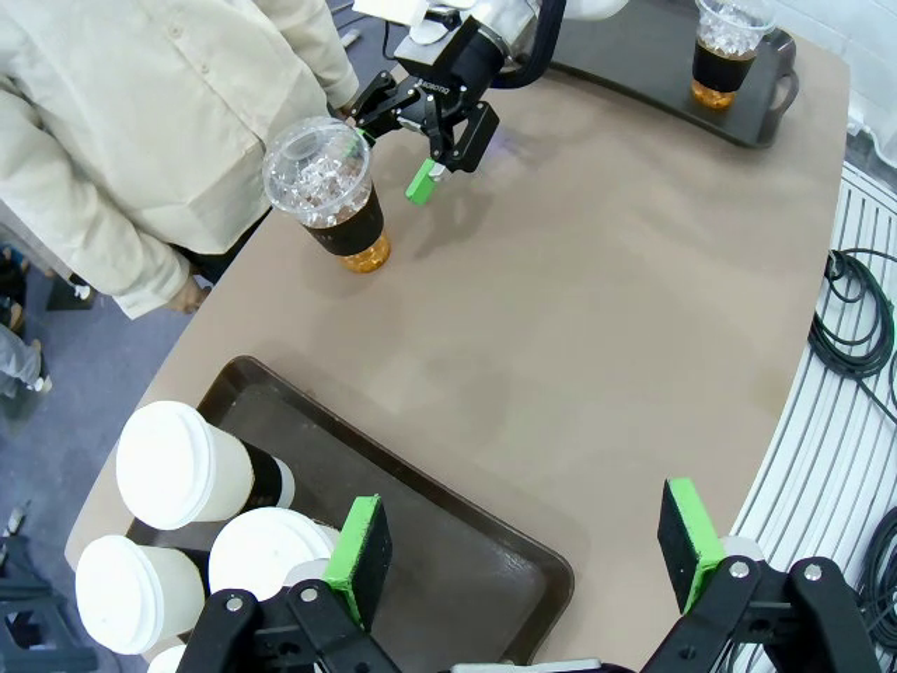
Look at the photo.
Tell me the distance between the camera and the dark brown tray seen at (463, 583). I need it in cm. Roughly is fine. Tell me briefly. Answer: Depth: 40 cm.
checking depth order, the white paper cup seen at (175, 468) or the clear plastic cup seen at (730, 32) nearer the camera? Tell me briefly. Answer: Going with the white paper cup.
